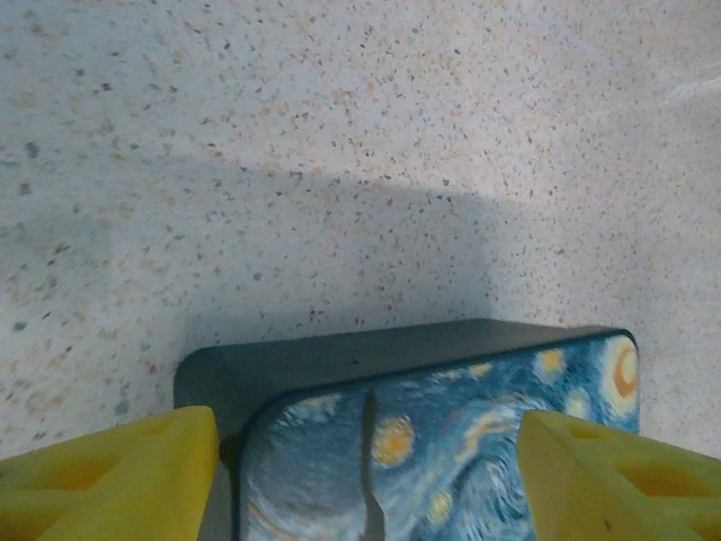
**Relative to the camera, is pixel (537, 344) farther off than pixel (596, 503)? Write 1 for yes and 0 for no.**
1

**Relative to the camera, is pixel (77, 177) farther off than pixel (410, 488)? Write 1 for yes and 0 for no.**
1

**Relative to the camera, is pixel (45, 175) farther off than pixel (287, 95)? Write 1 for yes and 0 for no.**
0

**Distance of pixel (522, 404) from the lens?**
about 13.8 centimetres

